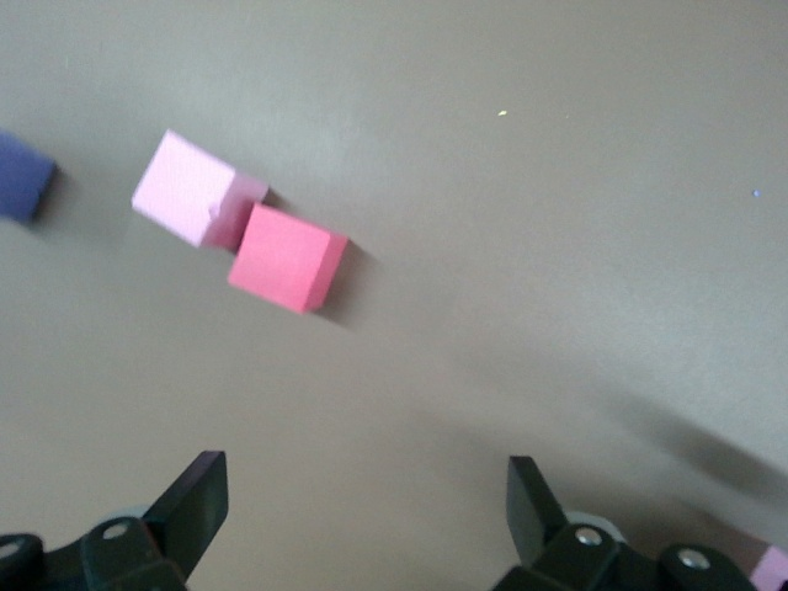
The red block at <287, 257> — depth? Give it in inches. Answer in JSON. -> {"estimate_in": 13.2}
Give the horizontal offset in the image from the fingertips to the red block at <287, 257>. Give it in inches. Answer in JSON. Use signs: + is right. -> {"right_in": -2.7}
